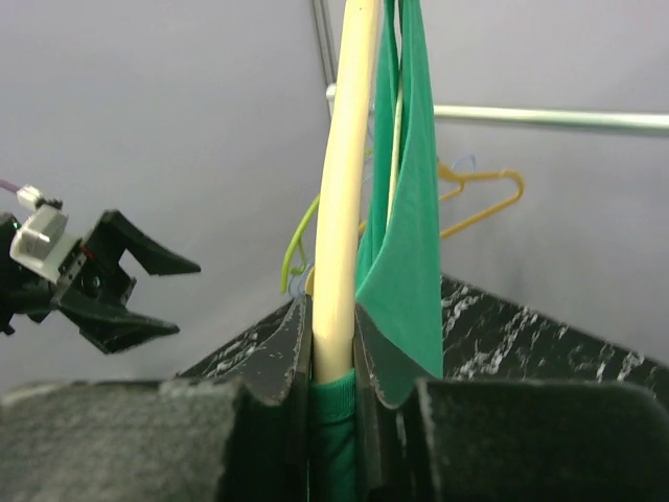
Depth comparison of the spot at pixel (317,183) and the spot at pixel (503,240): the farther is the spot at pixel (317,183).
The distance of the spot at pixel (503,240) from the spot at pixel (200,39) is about 76.7 cm.
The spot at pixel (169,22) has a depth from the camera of 77.6 cm.
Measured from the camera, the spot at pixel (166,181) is 86.7 cm away.
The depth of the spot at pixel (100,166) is 77.7 cm.
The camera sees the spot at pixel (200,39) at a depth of 82.0 cm.
